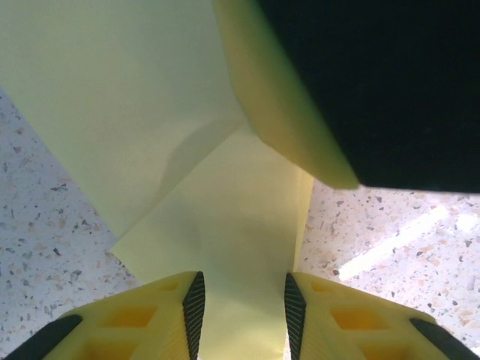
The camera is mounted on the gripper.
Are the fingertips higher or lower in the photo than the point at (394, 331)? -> Higher
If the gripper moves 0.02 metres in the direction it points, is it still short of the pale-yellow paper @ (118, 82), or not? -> Yes
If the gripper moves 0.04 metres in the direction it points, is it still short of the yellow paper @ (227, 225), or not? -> No
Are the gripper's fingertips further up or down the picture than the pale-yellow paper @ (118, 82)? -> Down
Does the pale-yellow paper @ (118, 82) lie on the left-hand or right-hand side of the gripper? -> Left
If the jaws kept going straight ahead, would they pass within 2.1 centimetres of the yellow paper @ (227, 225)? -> Yes
